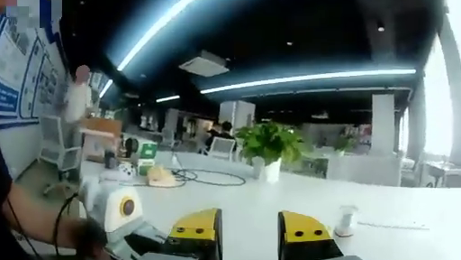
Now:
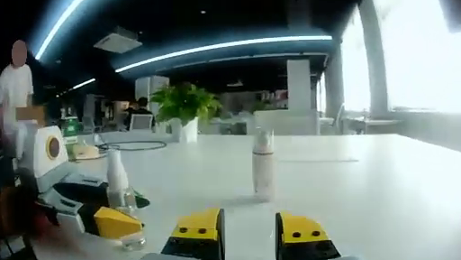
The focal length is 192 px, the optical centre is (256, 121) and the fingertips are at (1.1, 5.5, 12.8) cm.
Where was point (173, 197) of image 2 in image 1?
[246, 248]
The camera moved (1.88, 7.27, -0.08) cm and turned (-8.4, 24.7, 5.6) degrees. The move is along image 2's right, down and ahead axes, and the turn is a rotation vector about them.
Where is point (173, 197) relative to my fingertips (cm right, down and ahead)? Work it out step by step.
Match in image 1: (246, 248)
Lens distortion: too large to triangulate
Depth by eye: about 30.1 cm
Right of the camera: about -14.9 cm
Down from the camera: about 13.5 cm
Offset = (right, down, depth) - fingertips = (-14.9, 13.5, 30.1) - (1.1, 5.5, 12.8) = (-16.0, 8.0, 17.3) cm
Between the fingers? no
